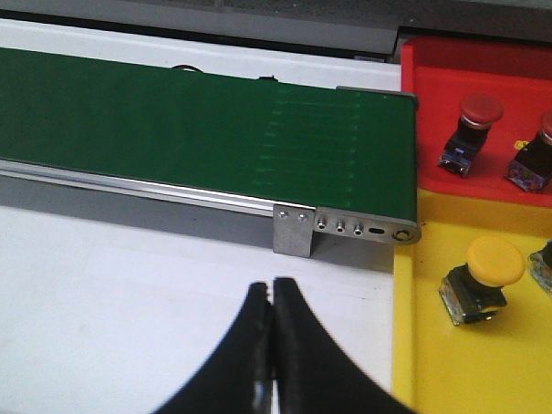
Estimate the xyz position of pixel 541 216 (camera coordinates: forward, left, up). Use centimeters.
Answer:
(40.0, -23.1, -0.8)

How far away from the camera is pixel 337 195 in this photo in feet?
1.163

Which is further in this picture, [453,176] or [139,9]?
[139,9]

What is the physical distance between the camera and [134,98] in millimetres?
425

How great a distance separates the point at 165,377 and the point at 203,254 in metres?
0.107

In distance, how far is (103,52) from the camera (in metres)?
0.592

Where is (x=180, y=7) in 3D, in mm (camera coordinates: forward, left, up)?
(578, 125, 259)

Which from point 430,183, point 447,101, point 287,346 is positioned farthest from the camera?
point 447,101

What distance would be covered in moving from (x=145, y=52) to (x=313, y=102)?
0.956 ft

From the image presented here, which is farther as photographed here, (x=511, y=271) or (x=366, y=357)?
(x=366, y=357)

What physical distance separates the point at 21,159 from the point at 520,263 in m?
0.391

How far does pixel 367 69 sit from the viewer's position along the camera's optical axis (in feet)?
1.870

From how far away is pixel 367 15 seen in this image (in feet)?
1.735

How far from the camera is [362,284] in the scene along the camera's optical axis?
0.386 meters

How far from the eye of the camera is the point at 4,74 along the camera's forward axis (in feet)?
1.465

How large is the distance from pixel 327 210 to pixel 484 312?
0.445 feet

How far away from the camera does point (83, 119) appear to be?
40.7cm
